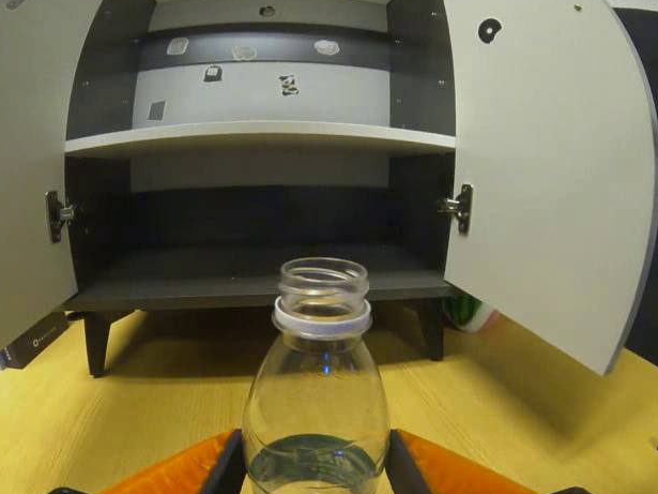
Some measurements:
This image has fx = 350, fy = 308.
Q: What's the range from the camera to pixel 172,485 (m)? Digits only.
A: 0.075
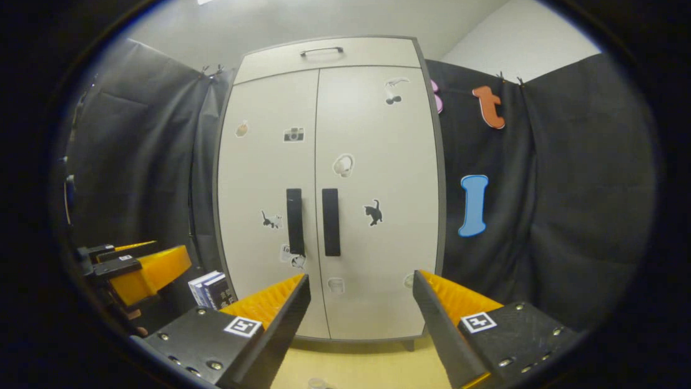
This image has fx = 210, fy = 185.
Q: What's the range from the camera to pixel 364,310 (m)? Digits only.
A: 0.406
